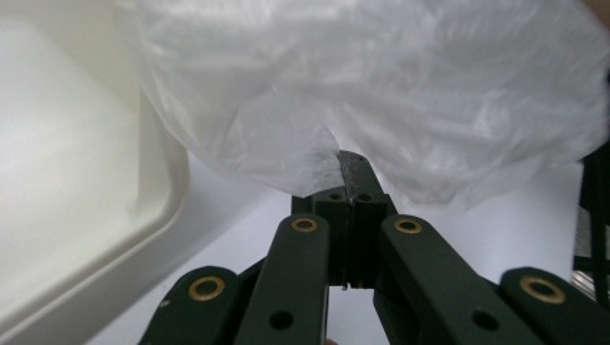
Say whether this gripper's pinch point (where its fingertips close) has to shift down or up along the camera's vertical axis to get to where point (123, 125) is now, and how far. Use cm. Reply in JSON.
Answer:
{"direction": "up", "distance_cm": 2.6}

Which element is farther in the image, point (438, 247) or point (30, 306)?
point (30, 306)

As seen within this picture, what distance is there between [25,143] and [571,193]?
1.118 feet

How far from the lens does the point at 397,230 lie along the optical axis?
7.3cm

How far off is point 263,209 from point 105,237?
66mm

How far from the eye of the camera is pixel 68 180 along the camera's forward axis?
135 millimetres

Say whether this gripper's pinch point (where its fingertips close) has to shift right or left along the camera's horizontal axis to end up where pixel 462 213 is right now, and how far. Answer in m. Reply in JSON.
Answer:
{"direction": "right", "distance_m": 0.085}

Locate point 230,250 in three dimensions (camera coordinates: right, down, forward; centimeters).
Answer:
(-3.2, 3.4, 13.5)

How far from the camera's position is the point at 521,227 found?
19.4cm

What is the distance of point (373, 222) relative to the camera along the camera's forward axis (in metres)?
0.083

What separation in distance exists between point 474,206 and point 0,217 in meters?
0.233

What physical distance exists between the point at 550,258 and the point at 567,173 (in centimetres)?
10.3

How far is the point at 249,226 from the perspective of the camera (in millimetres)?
143

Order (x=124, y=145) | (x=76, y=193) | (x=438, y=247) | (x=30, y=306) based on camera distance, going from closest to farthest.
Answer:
(x=438, y=247)
(x=30, y=306)
(x=76, y=193)
(x=124, y=145)

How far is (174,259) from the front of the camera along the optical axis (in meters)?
0.127

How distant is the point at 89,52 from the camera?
6.46 inches

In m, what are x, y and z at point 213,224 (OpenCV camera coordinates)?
(-0.041, 0.024, 0.141)

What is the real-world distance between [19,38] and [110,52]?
0.253 ft

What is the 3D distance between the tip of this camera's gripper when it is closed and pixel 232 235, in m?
0.057

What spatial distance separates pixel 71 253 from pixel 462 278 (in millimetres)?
132

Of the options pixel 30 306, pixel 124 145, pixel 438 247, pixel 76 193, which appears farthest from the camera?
pixel 124 145

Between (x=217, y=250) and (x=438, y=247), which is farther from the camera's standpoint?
(x=217, y=250)

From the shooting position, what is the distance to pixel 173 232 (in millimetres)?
134

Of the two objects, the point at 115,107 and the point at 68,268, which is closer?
the point at 68,268

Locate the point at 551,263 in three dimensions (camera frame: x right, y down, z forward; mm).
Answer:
(144, 53, 181)

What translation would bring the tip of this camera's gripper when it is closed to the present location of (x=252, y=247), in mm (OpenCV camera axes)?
(-33, 31, 26)

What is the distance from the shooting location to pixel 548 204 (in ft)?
0.710
